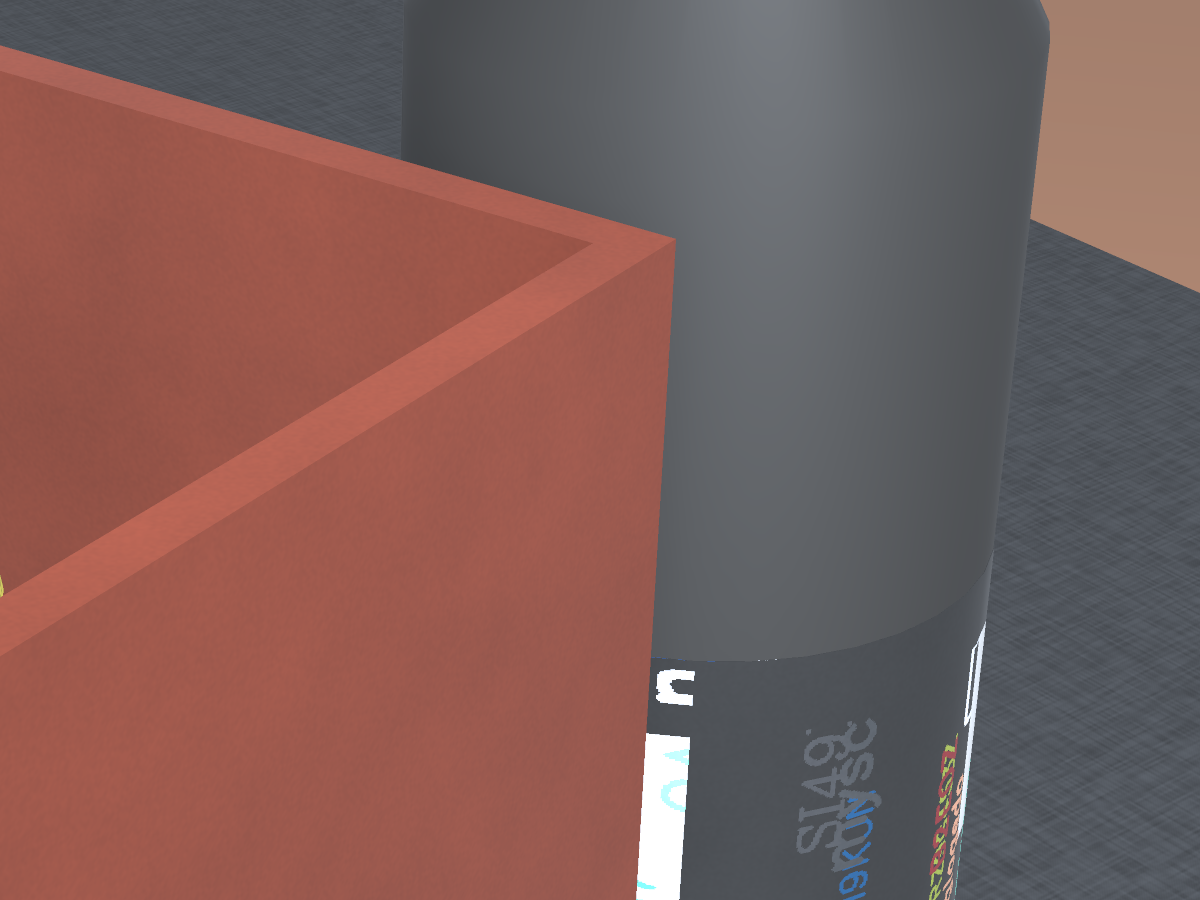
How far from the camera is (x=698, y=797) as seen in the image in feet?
1.53

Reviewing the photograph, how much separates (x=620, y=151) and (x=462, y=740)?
0.253ft

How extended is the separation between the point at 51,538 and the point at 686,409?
105mm

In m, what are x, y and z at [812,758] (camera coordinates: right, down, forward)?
(0.029, 0.043, 0.466)

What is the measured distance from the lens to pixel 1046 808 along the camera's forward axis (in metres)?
0.71

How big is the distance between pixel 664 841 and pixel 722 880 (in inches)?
0.41

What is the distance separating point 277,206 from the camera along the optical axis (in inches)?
17.41

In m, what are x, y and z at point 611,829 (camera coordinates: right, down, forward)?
(0.002, 0.051, 0.451)

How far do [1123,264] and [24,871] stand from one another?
678 mm

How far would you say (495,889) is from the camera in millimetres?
426

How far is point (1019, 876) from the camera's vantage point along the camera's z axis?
69.1 cm

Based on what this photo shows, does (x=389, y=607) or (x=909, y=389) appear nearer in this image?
(x=389, y=607)

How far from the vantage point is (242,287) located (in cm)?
45.1

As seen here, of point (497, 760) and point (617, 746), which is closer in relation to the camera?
point (497, 760)

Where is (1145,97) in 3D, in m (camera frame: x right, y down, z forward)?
(0.588, -0.380, 3.641)

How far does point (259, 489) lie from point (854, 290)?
4.24 inches

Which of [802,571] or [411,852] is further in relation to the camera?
[802,571]

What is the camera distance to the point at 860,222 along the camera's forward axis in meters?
0.43

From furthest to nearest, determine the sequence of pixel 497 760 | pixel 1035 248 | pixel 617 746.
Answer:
1. pixel 1035 248
2. pixel 617 746
3. pixel 497 760

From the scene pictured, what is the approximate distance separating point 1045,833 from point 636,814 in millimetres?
267

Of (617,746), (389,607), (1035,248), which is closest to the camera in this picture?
(389,607)

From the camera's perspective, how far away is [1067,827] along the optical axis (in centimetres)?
70.8

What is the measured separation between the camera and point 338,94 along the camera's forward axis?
1.07 m
